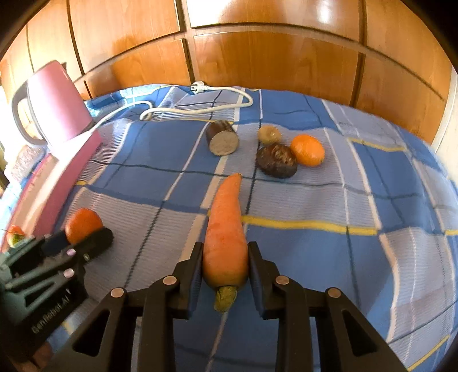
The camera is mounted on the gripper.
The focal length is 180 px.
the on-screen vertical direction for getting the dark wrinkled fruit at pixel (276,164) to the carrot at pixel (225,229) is down
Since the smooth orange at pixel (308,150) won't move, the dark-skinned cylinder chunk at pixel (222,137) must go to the right in the image to meet it.
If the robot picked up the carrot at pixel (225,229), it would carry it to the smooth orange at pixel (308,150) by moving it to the right in the frame.
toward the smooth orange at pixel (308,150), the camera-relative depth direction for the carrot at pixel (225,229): farther
